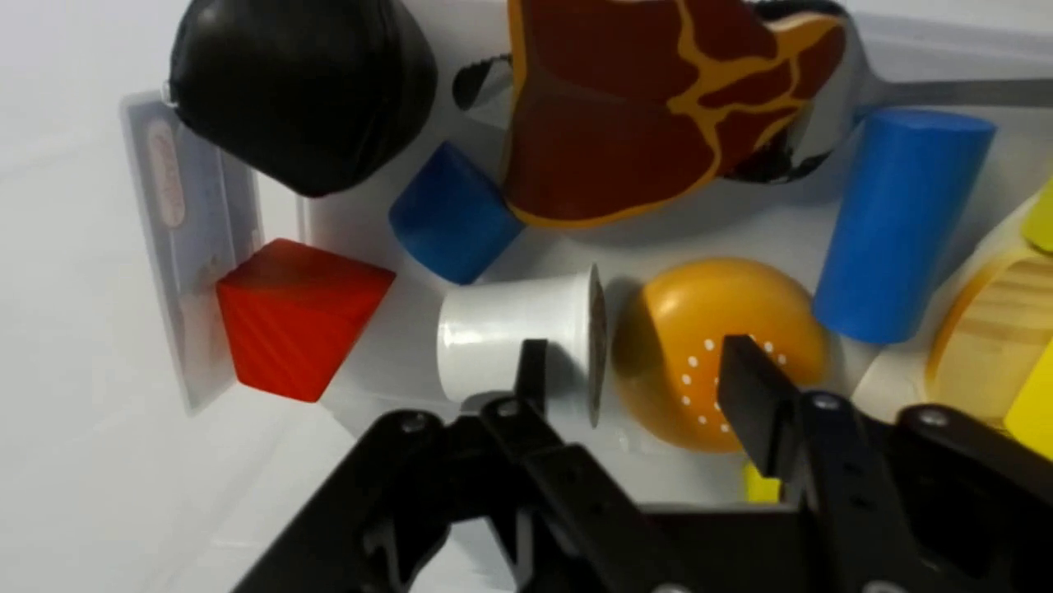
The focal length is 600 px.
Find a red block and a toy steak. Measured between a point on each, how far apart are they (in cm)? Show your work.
Red block: at (300, 321), depth: about 16.7 cm
Toy steak: at (608, 123), depth: about 15.8 cm
Offset in the image plane: about 9.9 cm
Depth offset = 16.7 - 15.8 = 0.9 cm
Total distance = sqrt(offset in the image plane^2 + depth offset^2) = sqrt(9.9^2 + 0.9^2) = 9.9 cm
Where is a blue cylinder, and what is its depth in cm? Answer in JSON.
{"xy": [900, 226], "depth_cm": 15.5}
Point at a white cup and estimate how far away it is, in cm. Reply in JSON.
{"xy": [485, 338], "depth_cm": 16.9}
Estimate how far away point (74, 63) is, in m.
0.187
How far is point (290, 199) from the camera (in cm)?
19.7
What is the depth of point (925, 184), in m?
0.148
